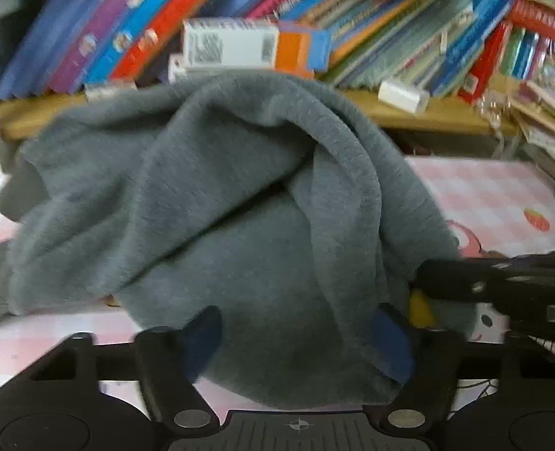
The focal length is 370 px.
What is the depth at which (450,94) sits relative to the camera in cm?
47.6

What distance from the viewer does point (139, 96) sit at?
0.643ft

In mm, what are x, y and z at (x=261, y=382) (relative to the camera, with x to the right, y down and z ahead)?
(-8, 74, 161)

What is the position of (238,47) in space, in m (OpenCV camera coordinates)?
(-0.038, -0.165, 0.310)

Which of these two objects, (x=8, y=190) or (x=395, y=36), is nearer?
(x=8, y=190)

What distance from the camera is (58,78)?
1.074ft

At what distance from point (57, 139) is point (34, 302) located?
0.376 ft

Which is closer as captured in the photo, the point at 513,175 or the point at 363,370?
the point at 363,370

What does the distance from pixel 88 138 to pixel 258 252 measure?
5.54 inches

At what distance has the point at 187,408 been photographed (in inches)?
2.52

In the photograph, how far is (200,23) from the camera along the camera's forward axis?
30.3cm

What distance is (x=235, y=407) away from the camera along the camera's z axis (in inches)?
6.76

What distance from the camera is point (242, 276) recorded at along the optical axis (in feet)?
0.632

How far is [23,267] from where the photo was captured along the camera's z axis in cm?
15.9

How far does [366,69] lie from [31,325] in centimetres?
42.5

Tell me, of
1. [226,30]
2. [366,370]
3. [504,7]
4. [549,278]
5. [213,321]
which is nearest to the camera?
[549,278]

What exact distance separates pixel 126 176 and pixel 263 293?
0.100 m

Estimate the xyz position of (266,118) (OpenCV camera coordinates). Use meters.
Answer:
(-0.006, -0.052, 0.173)

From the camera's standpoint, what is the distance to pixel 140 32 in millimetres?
324

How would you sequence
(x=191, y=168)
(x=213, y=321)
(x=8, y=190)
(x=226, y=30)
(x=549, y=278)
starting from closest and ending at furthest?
(x=549, y=278)
(x=213, y=321)
(x=191, y=168)
(x=8, y=190)
(x=226, y=30)

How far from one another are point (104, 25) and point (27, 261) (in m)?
0.273

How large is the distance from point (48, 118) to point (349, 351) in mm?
346

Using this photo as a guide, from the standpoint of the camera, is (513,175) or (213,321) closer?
(213,321)
